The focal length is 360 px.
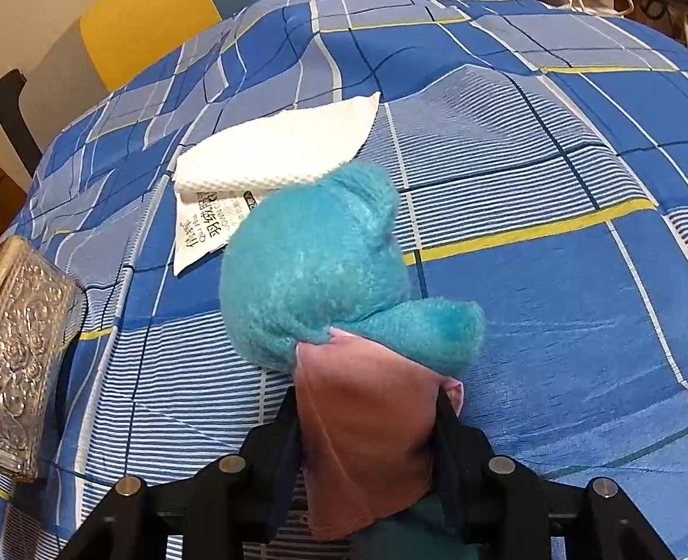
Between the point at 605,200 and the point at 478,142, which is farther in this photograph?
the point at 478,142

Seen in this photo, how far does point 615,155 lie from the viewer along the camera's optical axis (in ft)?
0.499

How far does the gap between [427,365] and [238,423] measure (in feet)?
0.312

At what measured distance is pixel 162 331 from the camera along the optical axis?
19.9cm

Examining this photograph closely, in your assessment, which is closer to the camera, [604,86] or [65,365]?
[604,86]

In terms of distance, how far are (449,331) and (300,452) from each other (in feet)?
0.180

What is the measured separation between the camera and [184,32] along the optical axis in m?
0.666

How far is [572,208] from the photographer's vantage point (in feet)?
0.478

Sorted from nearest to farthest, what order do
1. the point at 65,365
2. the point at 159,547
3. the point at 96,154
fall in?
the point at 159,547, the point at 65,365, the point at 96,154

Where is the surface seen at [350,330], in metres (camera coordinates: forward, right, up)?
(0.101, 0.002, -0.014)

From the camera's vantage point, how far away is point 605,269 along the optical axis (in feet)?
0.409

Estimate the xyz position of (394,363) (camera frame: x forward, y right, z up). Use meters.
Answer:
(0.096, 0.014, -0.023)

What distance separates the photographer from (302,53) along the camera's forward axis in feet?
1.136

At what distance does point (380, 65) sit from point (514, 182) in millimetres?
176

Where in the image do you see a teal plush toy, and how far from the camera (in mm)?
(322, 268), 97 mm

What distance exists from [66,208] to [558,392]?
0.588 m

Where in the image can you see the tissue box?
(14,361)

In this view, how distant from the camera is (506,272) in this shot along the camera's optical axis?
0.143 meters

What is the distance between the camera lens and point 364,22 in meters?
0.317
